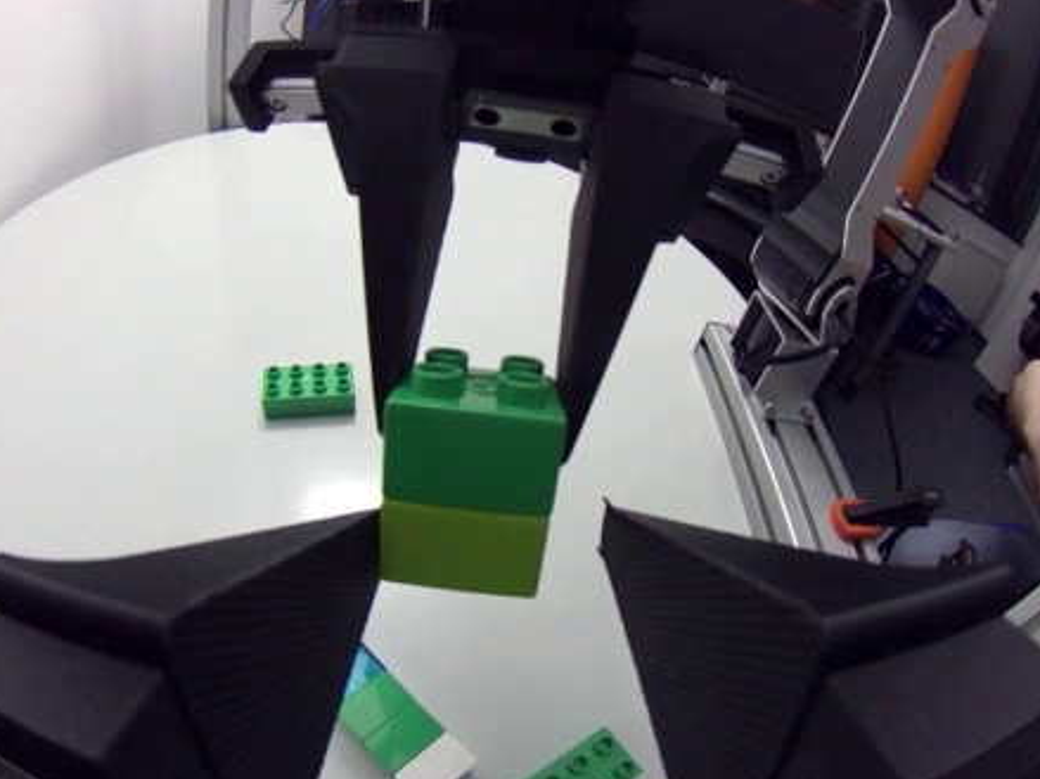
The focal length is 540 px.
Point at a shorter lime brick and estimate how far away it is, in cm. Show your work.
Location: (451, 548)
Edge pixels: (379, 540), (542, 558)
Span in the image = sqrt((542 - 379)^2 + (558 - 540)^2) = 164 px
Real span: about 3.1 cm
Distance = focal length * real span / span in the image = 540 * 3.1 / 164 = 10.2 cm
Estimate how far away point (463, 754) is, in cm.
18.6
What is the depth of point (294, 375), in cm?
34.6
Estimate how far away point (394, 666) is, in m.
0.239
